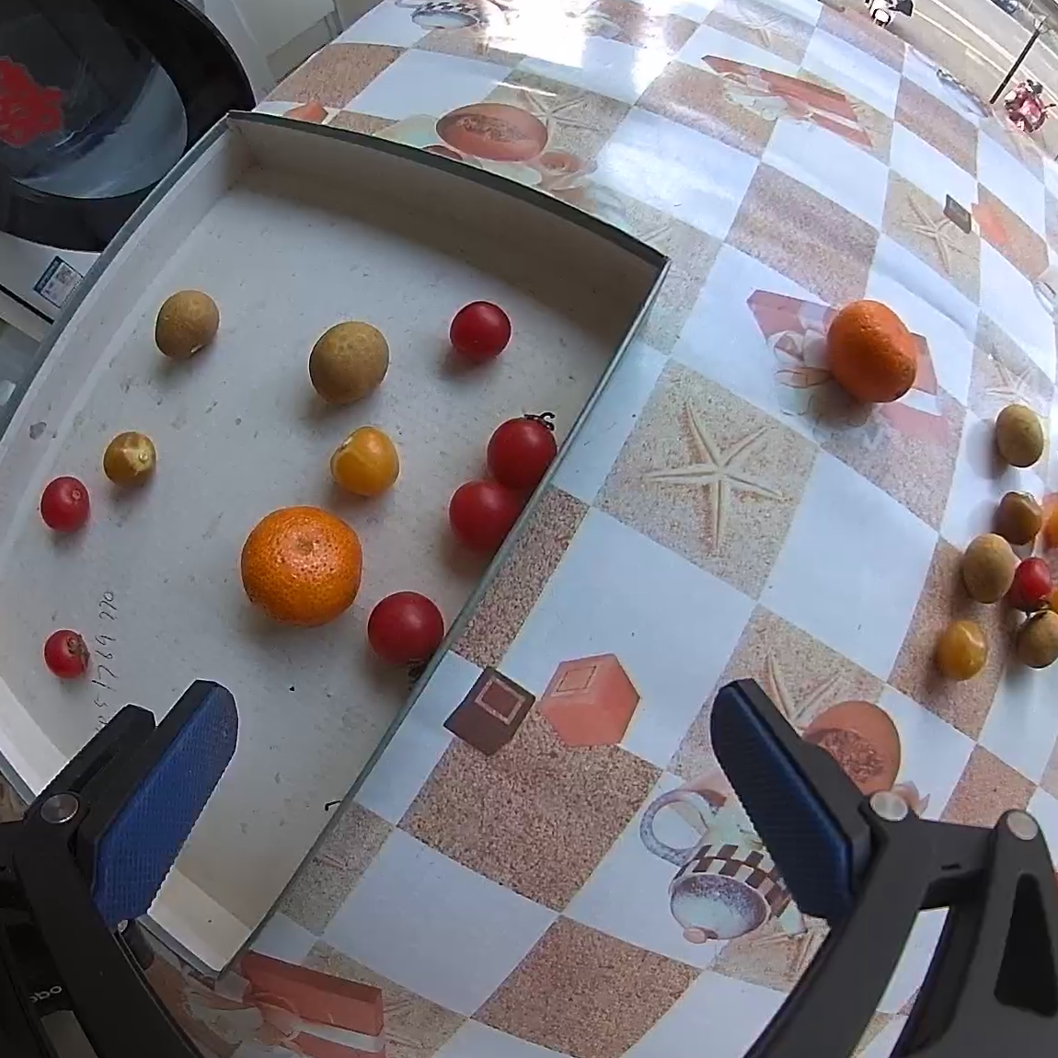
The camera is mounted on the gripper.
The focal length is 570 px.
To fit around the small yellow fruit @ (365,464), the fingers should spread 0.020 meters.
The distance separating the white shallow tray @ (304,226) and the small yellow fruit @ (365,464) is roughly 0.125 meters.
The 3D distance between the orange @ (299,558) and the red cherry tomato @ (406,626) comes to 0.037 meters.
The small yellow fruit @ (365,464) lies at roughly 0.172 meters from the camera.
